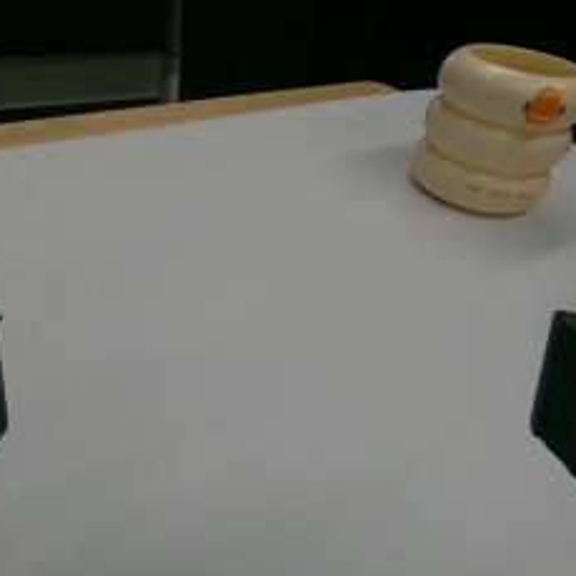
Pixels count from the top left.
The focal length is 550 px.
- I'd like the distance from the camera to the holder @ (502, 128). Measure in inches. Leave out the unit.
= 14.2
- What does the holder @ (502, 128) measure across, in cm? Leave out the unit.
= 9.9
